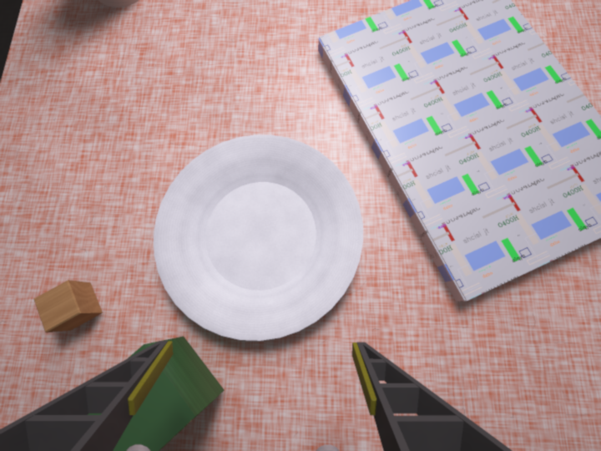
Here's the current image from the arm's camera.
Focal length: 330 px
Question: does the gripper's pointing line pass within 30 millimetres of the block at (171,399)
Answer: no

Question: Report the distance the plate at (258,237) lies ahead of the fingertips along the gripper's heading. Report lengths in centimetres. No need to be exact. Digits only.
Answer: 12

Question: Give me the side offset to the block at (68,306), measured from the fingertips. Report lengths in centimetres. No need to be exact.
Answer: 13 to the left

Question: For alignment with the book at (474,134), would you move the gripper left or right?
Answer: right

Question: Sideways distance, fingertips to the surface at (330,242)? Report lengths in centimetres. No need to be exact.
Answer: 4 to the right

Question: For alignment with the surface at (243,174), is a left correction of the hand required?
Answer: yes

